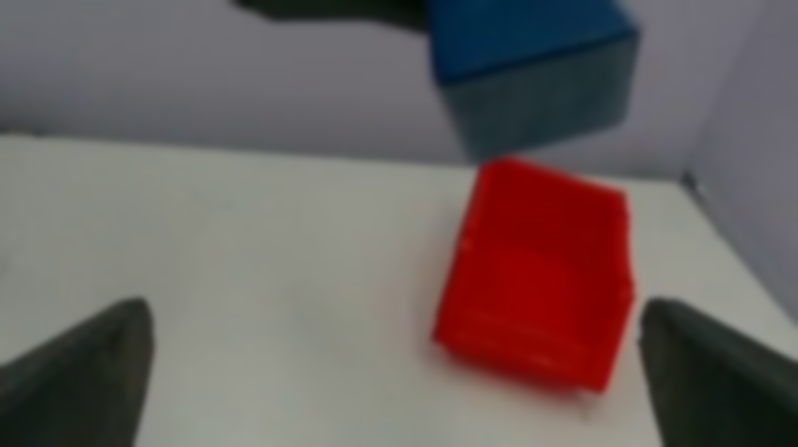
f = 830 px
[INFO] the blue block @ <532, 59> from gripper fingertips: 5.0 centimeters
